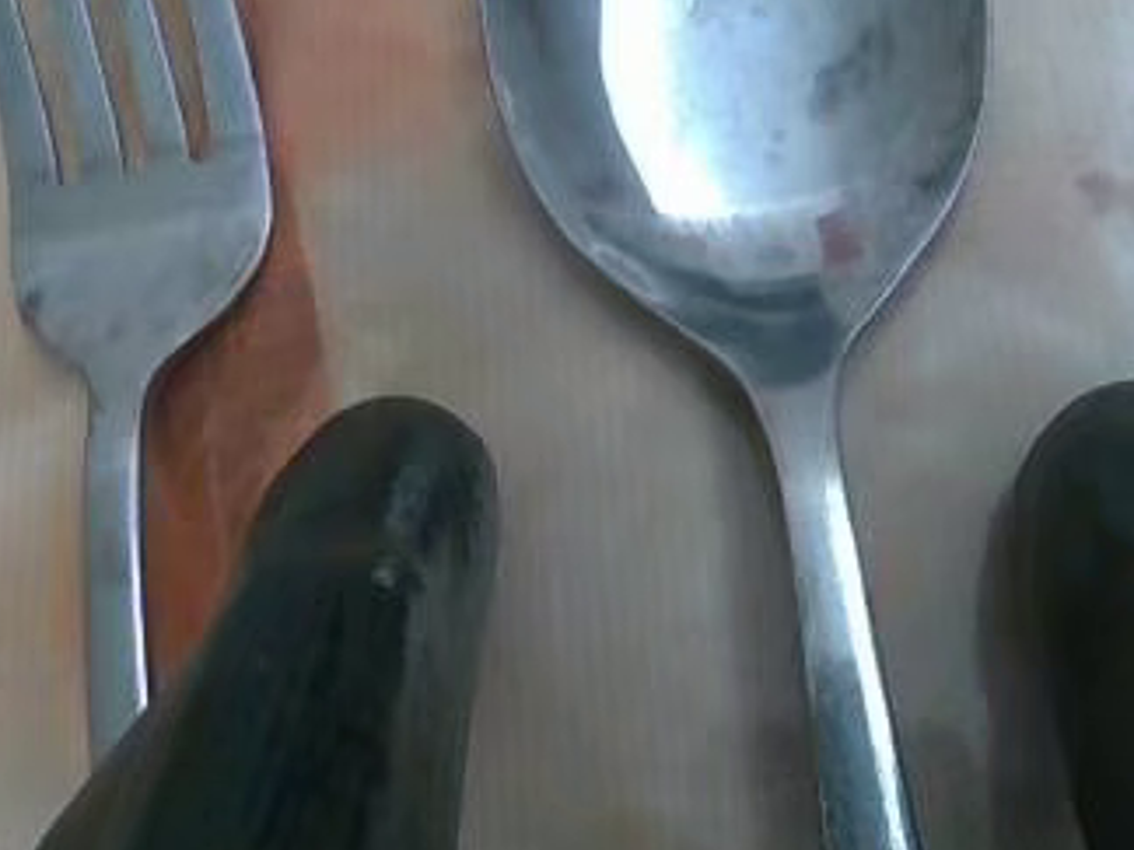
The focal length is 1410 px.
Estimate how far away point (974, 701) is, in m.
0.10
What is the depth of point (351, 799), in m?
0.06
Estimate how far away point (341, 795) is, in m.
0.06
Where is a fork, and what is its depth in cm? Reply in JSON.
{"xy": [134, 250], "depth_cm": 11.7}
